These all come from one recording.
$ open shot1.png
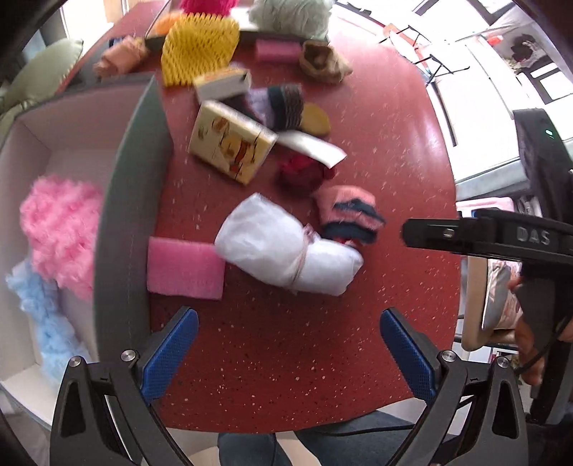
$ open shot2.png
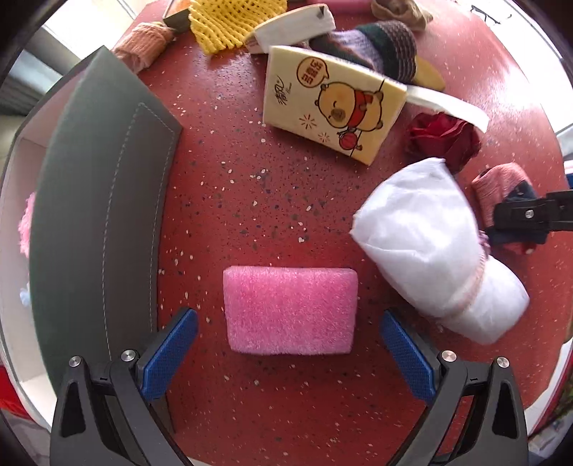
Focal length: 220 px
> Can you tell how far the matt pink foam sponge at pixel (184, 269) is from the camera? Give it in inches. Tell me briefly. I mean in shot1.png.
Roughly 7.0 in.
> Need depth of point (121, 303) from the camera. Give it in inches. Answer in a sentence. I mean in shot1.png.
It's roughly 4.5 in from the lens.
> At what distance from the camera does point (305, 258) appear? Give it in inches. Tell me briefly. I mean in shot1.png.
About 6.9 in.
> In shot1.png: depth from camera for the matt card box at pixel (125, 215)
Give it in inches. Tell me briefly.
About 4.6 in from the camera.
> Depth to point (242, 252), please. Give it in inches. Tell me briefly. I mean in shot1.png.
Close to 6.4 in.
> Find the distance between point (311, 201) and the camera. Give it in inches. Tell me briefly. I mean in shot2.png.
5.5 in from the camera.
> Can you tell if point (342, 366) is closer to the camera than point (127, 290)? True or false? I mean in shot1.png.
False.
